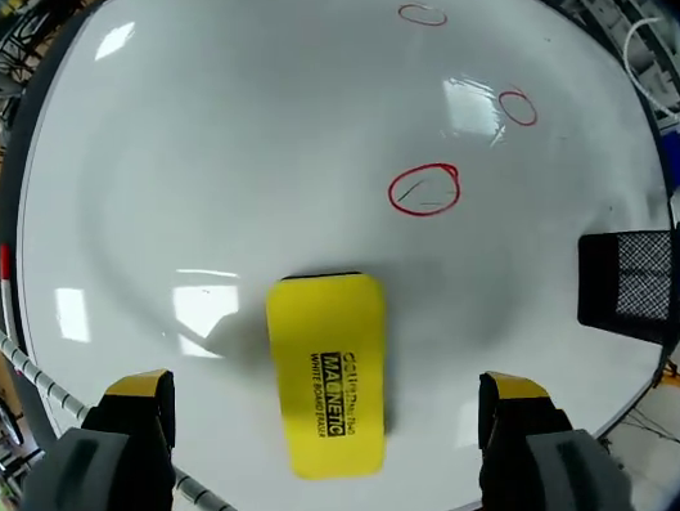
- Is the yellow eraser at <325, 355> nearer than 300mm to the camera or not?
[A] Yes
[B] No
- A
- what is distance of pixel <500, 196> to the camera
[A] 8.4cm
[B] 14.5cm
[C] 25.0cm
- B
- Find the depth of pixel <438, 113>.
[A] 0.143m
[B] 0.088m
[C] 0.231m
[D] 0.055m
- A
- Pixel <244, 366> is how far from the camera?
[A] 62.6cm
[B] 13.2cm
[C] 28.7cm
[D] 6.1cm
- B
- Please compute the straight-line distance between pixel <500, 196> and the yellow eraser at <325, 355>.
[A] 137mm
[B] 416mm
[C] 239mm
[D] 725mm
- A
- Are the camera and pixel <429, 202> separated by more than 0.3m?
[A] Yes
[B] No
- B
